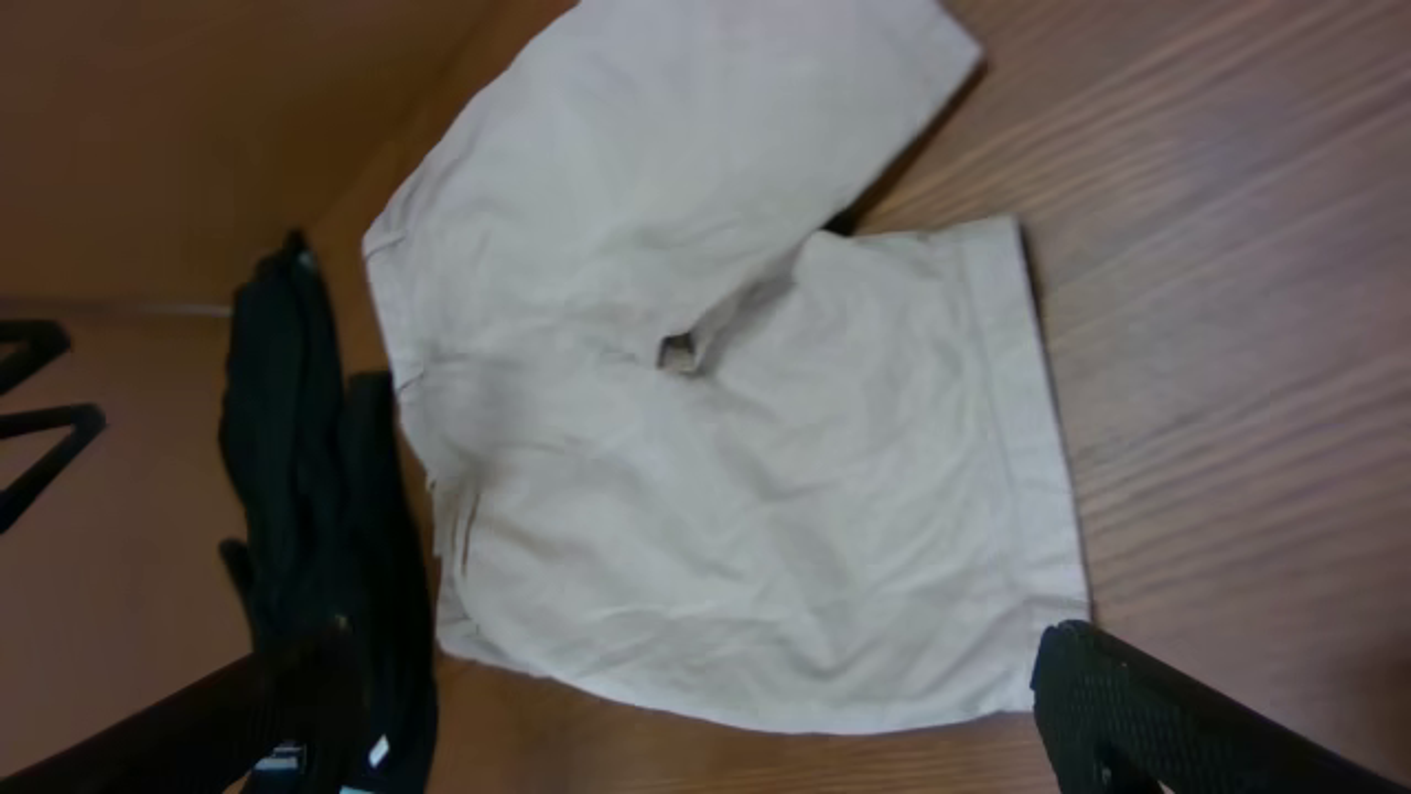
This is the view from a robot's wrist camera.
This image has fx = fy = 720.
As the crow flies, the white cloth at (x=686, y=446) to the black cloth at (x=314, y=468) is 504mm.
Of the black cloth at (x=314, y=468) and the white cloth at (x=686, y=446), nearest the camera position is the white cloth.
